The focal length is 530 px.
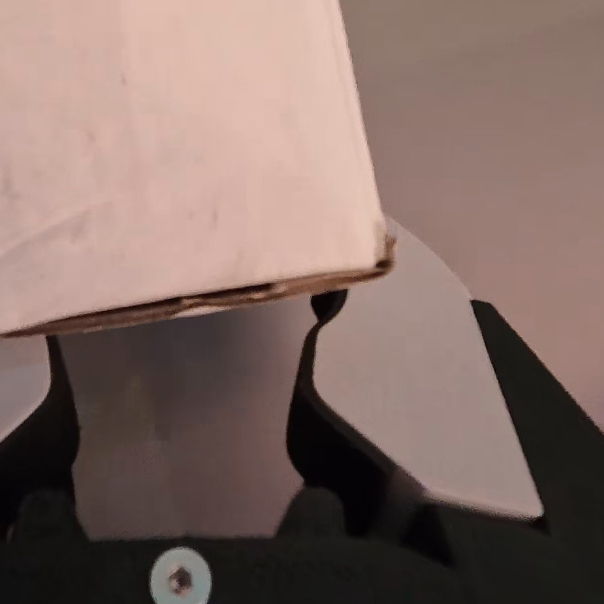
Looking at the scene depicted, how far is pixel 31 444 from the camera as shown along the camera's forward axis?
67mm

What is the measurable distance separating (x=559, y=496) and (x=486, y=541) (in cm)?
1.2

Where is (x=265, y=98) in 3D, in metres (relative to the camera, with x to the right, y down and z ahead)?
(-0.005, -0.026, 0.063)

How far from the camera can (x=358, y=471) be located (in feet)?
0.244

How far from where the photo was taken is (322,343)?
86 mm

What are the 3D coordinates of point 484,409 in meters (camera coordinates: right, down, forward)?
(0.023, 0.013, 0.082)

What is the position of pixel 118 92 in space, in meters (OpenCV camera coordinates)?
(-0.023, -0.026, 0.059)

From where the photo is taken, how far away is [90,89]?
5.8cm

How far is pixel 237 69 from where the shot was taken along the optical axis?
0.202 ft

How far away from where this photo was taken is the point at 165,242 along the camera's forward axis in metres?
0.062

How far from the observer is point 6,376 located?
0.235ft

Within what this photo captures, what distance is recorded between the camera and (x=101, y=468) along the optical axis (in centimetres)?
16.8

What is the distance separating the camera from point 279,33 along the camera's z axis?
0.205 feet
